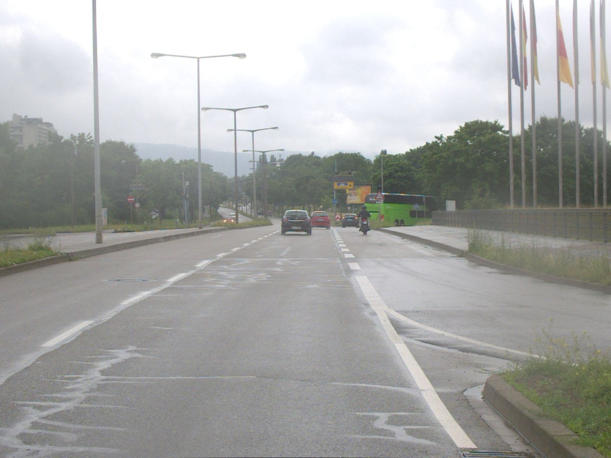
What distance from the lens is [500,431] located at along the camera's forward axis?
344 inches

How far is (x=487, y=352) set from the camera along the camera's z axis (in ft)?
43.7

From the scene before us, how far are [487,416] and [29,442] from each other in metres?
3.29

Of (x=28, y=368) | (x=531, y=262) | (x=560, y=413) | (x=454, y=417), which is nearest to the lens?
(x=560, y=413)

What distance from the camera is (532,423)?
28.3ft

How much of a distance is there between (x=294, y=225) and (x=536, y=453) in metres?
64.1

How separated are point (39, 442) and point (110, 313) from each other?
9.20 metres

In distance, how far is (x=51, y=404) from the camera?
974 centimetres

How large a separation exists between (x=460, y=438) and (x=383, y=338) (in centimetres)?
602

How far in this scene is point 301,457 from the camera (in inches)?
306

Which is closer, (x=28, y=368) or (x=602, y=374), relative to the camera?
(x=602, y=374)

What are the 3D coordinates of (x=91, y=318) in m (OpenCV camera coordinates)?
(-2.68, 1.11, 16.32)

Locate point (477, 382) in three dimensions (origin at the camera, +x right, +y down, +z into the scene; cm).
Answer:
(147, 130, 1120)

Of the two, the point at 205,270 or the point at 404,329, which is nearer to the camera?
the point at 404,329

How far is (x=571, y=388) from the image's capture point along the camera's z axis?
32.3ft

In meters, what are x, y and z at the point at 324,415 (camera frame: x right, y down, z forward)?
(0.13, 1.31, 9.27)

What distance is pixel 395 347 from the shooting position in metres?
13.7

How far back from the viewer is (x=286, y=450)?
7862 millimetres

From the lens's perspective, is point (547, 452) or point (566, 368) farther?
point (566, 368)

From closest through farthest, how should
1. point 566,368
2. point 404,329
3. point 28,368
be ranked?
point 566,368, point 28,368, point 404,329

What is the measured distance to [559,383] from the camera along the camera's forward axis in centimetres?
1016

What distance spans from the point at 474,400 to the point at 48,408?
126 inches

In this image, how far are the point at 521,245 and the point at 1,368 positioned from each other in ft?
73.2
